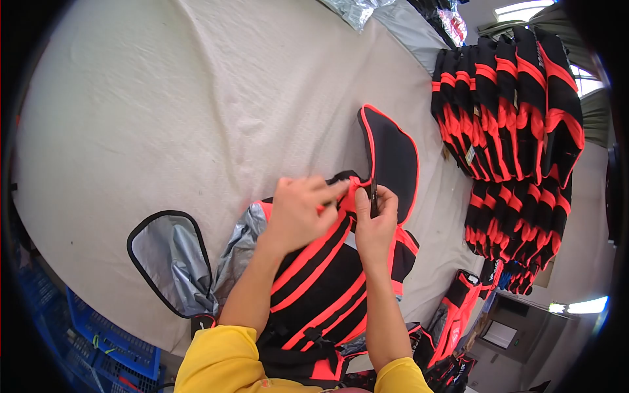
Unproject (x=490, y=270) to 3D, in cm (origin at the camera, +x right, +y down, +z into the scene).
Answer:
(128.7, 55.6, 95.5)

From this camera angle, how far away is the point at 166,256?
28.3cm

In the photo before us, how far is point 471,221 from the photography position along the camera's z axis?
738mm

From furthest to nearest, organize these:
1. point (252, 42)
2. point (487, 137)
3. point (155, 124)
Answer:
point (487, 137), point (252, 42), point (155, 124)

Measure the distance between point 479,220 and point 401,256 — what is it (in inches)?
22.15

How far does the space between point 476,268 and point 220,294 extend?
4.449 ft

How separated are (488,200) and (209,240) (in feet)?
3.496

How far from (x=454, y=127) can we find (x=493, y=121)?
0.166 m

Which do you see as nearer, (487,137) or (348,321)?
(348,321)

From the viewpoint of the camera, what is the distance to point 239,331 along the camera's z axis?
0.270 metres

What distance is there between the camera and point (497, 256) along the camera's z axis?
0.690 meters

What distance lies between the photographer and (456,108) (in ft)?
1.714

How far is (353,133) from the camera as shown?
1.549 feet

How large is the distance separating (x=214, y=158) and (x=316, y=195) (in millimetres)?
222

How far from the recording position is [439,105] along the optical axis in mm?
576

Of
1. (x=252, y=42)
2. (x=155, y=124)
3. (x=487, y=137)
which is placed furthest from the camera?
(x=487, y=137)

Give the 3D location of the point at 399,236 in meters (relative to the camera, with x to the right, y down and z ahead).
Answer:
(0.242, 0.119, 0.530)

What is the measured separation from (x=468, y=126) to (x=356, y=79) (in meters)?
0.428

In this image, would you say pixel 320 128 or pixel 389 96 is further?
pixel 389 96

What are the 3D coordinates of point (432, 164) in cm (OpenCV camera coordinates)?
(41.2, -10.5, 60.8)

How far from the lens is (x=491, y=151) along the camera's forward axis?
49.1 centimetres

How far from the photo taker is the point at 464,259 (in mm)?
783

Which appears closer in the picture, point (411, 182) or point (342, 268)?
point (342, 268)
